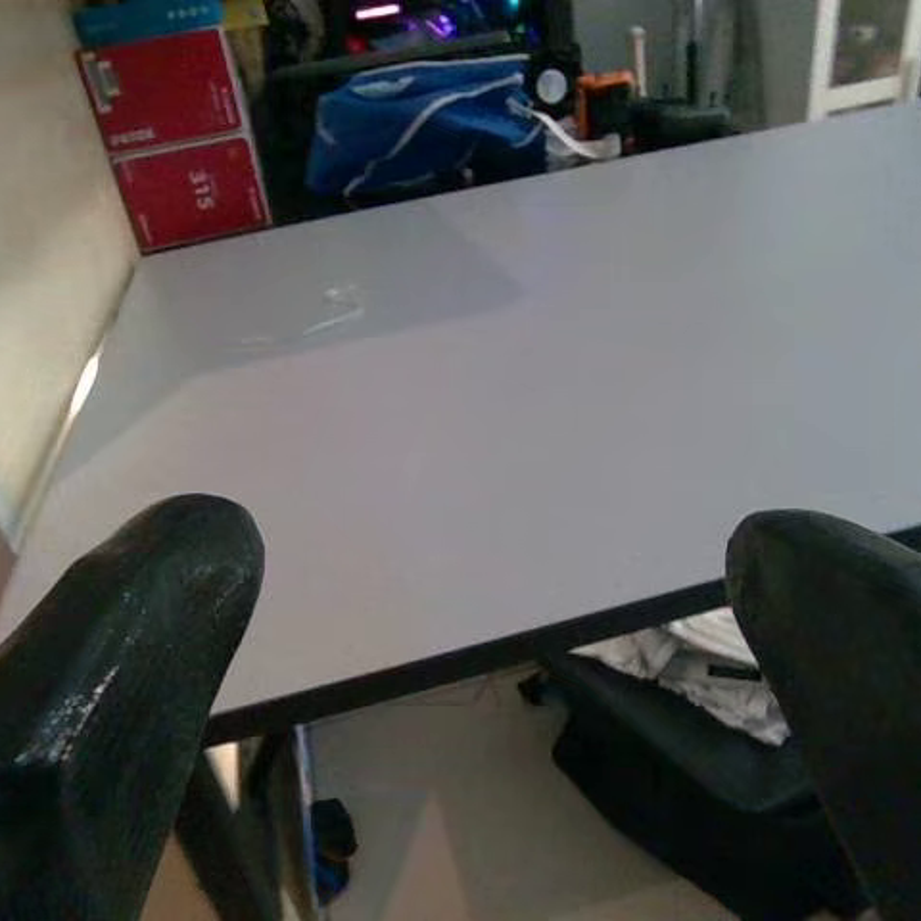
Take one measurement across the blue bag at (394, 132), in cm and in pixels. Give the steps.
Real size ~ 27.7 cm
Endpoints: (309, 149), (527, 108)
Size in pixels = sqrt((527 - 309)**2 + (149 - 108)**2) = 222 px
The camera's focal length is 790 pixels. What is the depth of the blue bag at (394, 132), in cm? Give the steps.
Depth = focal length * real size / size in pixels = 790 * 27.7 / 222 = 98.6 cm
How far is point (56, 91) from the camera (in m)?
0.71
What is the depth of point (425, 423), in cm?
39.8
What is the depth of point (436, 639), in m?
0.27
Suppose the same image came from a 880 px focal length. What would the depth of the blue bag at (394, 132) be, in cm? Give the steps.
Depth = focal length * real size / size in pixels = 880 * 27.7 / 222 = 109.8 cm
